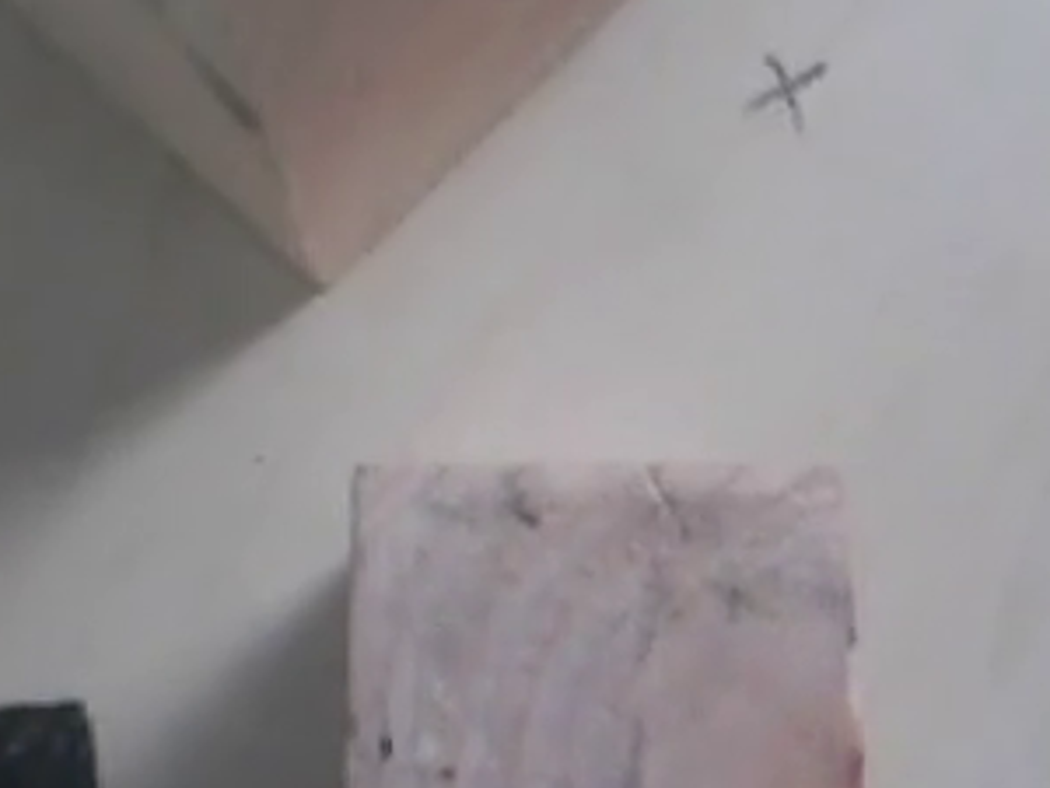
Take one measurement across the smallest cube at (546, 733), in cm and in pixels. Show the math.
Actual size ~ 3.8 cm
Edge pixels: (351, 733), (859, 733)
Apparent size = 859 - 351 = 508 px
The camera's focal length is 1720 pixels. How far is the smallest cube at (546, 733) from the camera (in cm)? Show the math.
Depth = focal length * actual size / apparent size = 1720 * 3.8 / 508 = 12.9 cm
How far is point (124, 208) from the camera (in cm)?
17.6
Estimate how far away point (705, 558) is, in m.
0.131
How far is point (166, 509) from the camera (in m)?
0.170
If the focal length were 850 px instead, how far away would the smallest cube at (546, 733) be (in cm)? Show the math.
Depth = focal length * actual size / apparent size = 850 * 3.8 / 508 = 6.4 cm
